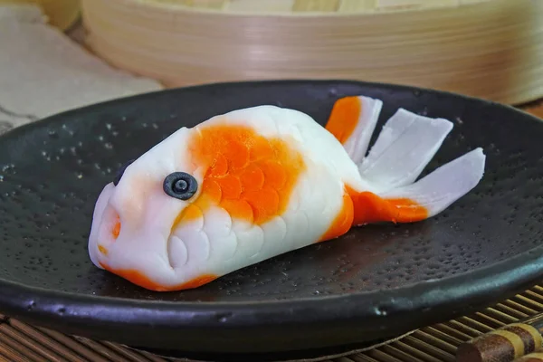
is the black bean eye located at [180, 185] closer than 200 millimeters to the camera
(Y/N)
N

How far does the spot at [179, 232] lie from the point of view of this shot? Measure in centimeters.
26.0

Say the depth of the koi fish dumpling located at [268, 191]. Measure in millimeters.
270

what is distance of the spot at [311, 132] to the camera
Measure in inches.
11.3

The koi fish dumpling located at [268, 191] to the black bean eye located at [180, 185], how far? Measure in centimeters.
2.4

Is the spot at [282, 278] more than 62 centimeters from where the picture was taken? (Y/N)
N

